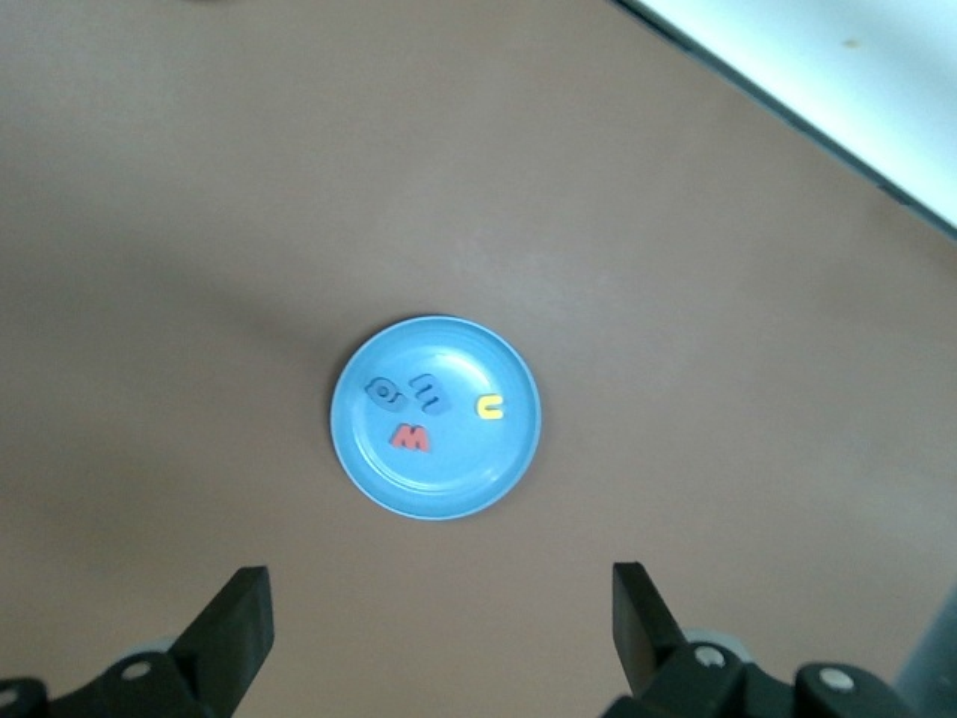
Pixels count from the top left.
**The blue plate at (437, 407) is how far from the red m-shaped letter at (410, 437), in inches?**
It comes to 1.5 inches.

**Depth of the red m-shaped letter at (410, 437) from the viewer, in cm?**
56.3 centimeters or so.

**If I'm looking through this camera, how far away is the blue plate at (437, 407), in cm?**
Looks like 56.2 centimeters.

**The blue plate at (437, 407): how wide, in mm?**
Looks like 196 millimeters.

